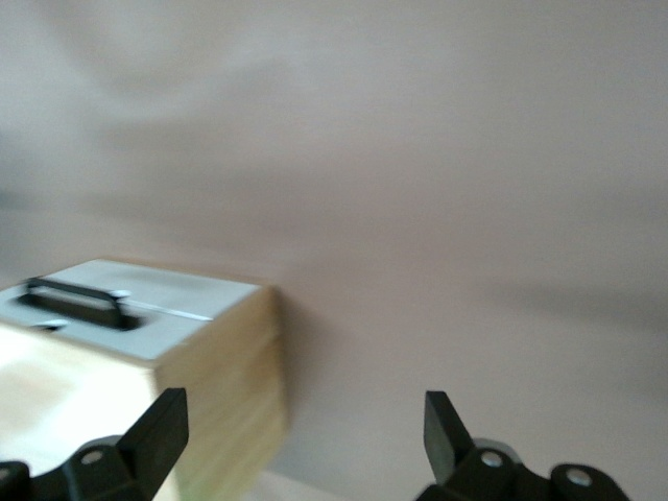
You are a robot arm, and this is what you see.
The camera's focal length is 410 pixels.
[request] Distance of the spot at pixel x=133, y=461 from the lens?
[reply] 11.3 cm
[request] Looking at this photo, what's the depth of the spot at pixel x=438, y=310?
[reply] 45.1 cm
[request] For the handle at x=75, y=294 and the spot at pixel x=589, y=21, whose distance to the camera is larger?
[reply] the handle at x=75, y=294
